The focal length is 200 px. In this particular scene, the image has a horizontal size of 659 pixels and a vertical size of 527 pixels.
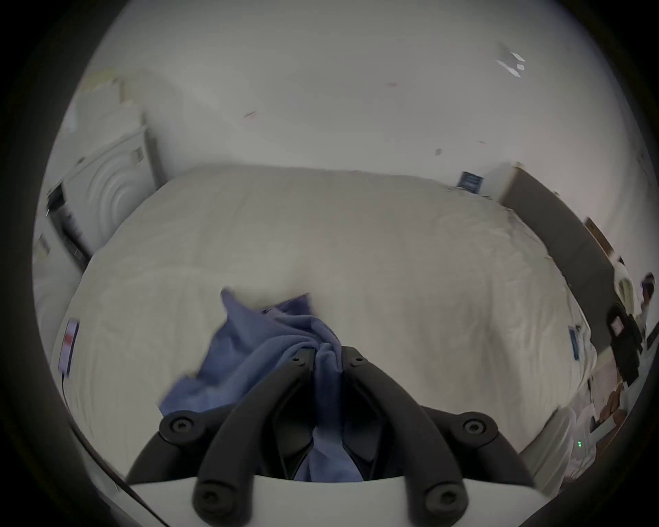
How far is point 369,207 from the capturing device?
24.91 inches

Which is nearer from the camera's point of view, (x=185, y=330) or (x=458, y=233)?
(x=185, y=330)

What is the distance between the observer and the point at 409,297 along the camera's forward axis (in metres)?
0.396

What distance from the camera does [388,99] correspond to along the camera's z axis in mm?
659

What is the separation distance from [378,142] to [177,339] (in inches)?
41.85

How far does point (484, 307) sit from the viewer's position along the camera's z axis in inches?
15.39

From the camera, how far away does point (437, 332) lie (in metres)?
0.344

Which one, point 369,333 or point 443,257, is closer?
point 369,333

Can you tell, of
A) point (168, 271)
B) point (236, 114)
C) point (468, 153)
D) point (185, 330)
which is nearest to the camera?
point (185, 330)

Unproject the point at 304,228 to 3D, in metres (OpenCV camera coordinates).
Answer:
(-0.069, -0.096, 0.515)

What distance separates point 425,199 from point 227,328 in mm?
829

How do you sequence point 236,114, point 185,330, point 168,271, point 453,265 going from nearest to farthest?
point 185,330 → point 168,271 → point 453,265 → point 236,114

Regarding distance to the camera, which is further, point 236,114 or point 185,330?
point 236,114

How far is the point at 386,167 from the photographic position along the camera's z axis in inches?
36.37

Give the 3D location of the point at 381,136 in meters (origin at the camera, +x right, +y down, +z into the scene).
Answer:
(0.252, -0.624, 0.800)

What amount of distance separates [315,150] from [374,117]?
329mm

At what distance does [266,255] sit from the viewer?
433 millimetres

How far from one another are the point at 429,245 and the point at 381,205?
0.227 m

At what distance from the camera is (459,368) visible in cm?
29.4

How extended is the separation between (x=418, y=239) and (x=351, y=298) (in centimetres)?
30.4

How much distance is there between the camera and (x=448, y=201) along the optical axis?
76.0 centimetres

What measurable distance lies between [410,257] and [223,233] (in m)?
0.499

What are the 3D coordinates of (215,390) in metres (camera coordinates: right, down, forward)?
(-0.174, 0.193, 0.221)
